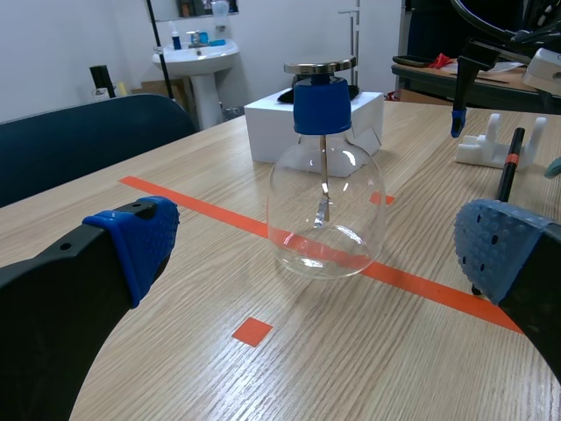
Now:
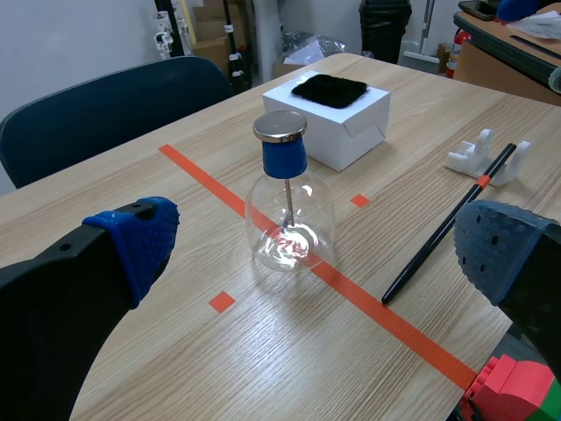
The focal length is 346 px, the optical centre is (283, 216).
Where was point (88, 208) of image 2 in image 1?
[27, 248]
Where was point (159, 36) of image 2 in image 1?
hidden
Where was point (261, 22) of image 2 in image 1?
[201, 100]
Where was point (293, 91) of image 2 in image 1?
[279, 99]
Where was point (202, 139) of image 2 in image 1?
[173, 168]
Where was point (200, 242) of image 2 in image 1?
[198, 264]
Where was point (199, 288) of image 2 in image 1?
[212, 319]
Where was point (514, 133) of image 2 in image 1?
[501, 132]
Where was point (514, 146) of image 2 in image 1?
[522, 129]
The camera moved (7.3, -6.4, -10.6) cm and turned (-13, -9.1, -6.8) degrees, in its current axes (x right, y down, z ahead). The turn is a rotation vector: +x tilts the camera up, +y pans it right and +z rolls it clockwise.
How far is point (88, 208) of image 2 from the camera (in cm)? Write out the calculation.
Same point in image 1: (27, 248)
Lens distortion: small
With the camera's turn undone = (27, 248) rotated by (13, 9.1, 6.8) degrees = (104, 145)
Parallax in y = 145 - 208 = -63 px
Pixels from centre = 145 - 216 = -71 px
Depth = (focal length × move down - pixels from centre × move ahead) / parallax = (346 × (-6.4) - (-71) × (-10.6)) / (-63) = (-2214.4 - 752.6) / (-63) = -2967 / (-63) = 47.1 cm
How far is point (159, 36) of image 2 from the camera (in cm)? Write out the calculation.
Same point in image 1: hidden, so can't triangulate
Depth ≈ 168.7 cm
